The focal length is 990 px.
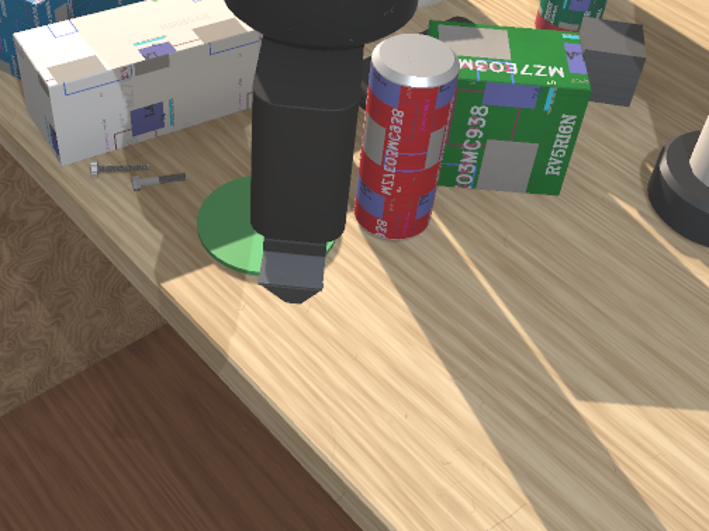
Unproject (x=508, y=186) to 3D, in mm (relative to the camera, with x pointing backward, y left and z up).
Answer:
(-705, -110, 57)

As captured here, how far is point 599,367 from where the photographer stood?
605 mm

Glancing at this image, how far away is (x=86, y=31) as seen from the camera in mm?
686

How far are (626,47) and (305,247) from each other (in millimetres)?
521

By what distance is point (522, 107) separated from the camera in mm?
655

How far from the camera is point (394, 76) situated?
0.57 meters

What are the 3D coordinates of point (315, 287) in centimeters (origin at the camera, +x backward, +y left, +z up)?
(-32.1, 1.3, -0.7)

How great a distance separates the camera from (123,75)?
0.67m

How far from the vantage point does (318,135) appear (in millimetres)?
294

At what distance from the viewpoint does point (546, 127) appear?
26.22 inches

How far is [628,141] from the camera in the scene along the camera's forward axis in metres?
0.76

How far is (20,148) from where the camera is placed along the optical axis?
710 mm

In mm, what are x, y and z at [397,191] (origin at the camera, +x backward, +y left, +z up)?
(-629, -27, 47)
